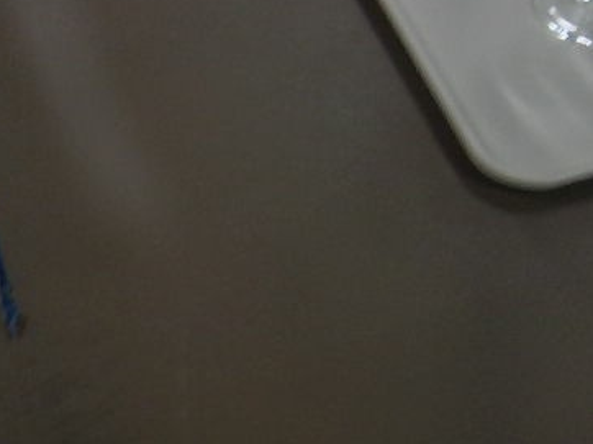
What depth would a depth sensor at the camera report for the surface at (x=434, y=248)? About 37.8 cm.
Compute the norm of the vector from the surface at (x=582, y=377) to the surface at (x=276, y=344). About 13.7 cm.
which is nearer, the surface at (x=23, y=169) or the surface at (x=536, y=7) The surface at (x=23, y=169).
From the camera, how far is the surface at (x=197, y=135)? About 40.3 cm.
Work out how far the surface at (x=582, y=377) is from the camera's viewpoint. About 35.1 cm.
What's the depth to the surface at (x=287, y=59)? About 42.9 cm.
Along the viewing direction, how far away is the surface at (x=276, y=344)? About 35.1 cm.
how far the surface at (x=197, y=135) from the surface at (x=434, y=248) About 13.5 cm.
